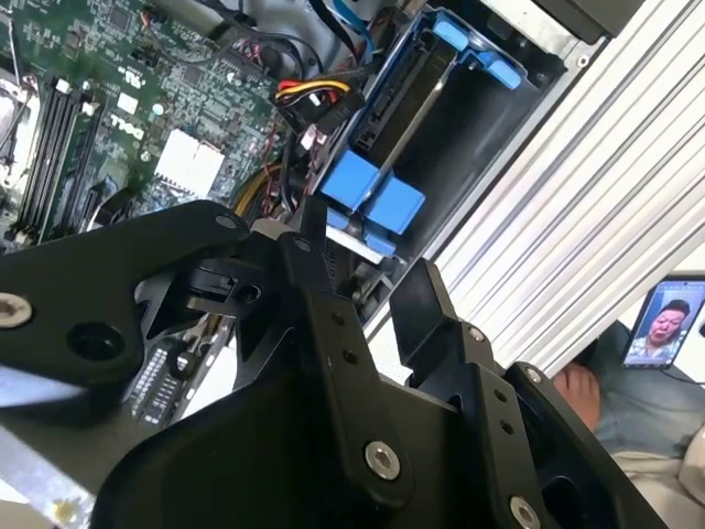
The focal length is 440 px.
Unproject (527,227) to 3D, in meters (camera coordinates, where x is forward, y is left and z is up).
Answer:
(0.409, -0.165, 0.034)

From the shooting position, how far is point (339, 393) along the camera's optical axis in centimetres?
7.1

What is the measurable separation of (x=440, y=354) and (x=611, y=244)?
0.375m

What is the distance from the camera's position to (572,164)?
0.379 metres

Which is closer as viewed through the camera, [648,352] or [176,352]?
[176,352]

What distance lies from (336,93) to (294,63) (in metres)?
0.165

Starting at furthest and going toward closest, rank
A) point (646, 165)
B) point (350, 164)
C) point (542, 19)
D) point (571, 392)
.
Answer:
point (571, 392) > point (646, 165) > point (350, 164) > point (542, 19)

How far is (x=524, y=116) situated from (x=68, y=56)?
0.326 metres

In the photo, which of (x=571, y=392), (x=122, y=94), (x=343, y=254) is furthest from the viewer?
(x=571, y=392)

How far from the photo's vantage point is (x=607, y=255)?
42.2 centimetres

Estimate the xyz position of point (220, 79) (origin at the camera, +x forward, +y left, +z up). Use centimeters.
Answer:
(33.1, 10.0, 14.0)

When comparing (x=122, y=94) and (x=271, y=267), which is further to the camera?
(x=122, y=94)

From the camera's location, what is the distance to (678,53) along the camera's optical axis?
337mm

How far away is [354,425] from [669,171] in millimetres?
434

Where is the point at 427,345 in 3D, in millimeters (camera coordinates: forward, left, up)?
(126, -22, -24)

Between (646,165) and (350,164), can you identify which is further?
(646,165)

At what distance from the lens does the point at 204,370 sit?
0.993 feet

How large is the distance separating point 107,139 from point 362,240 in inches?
9.77

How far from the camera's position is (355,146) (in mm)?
223

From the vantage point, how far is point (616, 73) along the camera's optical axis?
1.131 ft

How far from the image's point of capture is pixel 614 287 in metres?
0.439

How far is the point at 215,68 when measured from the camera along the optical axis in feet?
1.073

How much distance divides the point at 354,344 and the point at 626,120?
0.384 m
